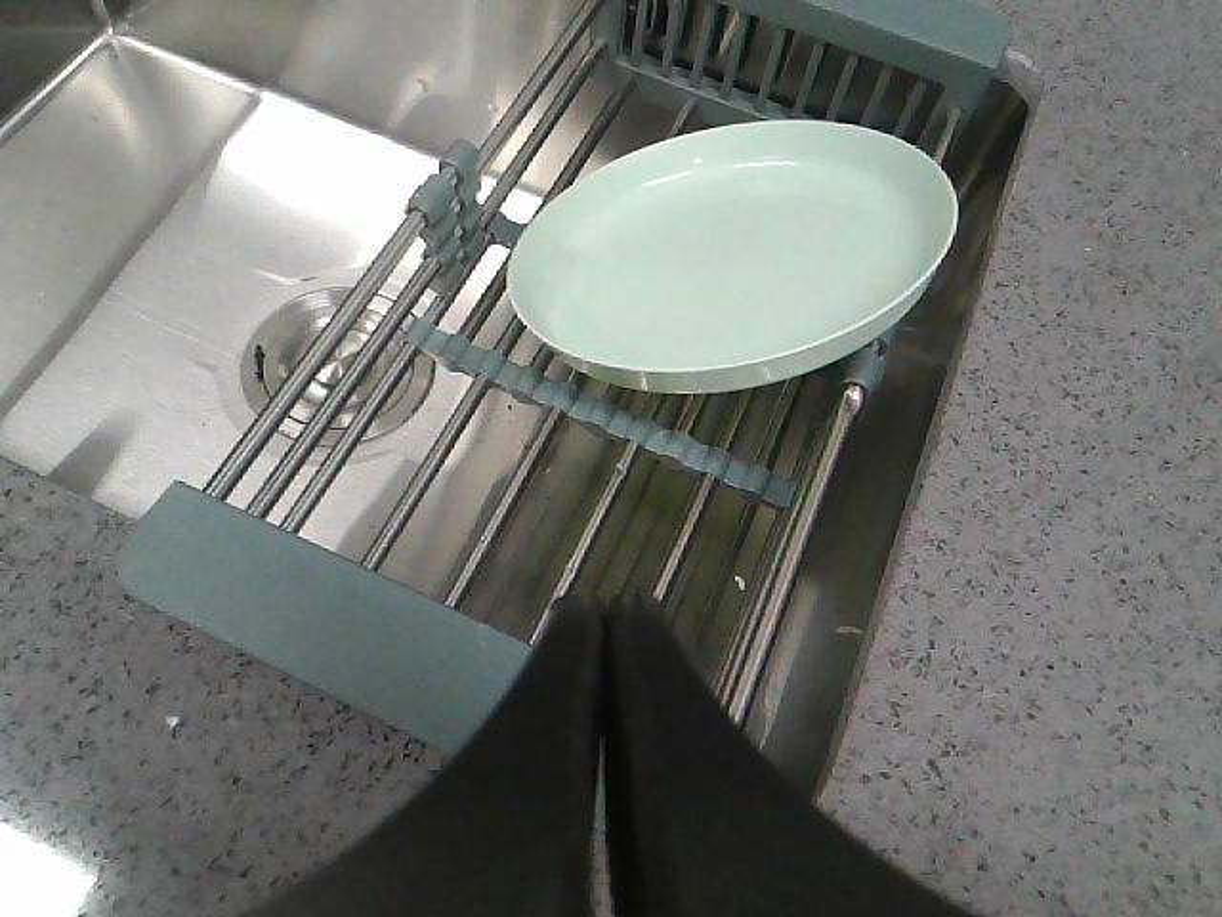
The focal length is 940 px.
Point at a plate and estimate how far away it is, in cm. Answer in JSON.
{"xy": [722, 258], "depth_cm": 41.4}
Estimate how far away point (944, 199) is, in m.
0.37
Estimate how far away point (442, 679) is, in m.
0.26
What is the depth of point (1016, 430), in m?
0.33
